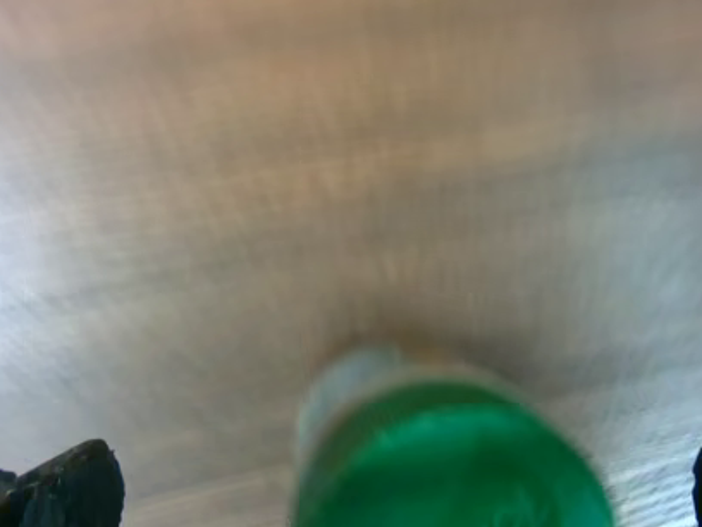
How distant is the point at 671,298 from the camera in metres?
0.191

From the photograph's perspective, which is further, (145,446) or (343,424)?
(145,446)

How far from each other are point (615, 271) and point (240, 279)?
12.9 centimetres

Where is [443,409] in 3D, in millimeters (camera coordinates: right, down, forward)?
(17, 27, 103)

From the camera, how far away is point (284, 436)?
0.183 meters

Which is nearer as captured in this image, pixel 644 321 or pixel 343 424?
pixel 343 424

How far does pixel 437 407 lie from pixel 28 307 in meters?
0.135

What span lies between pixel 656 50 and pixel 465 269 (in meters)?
0.105

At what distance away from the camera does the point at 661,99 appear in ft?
0.621

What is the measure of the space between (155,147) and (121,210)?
22 mm

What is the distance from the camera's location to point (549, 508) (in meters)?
0.104

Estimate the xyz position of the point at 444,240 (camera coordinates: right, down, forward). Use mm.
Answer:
(32, -8, 185)

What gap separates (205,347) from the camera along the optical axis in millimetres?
181

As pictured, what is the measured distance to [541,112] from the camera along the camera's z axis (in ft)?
0.612

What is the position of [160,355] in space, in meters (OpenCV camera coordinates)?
(-0.059, 0.029, 0.180)

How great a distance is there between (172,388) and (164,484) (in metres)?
0.031

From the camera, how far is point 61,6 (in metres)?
0.176

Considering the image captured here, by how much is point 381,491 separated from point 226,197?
11.0cm

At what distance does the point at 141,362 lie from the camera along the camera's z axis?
0.180 m

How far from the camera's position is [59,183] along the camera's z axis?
0.177 meters
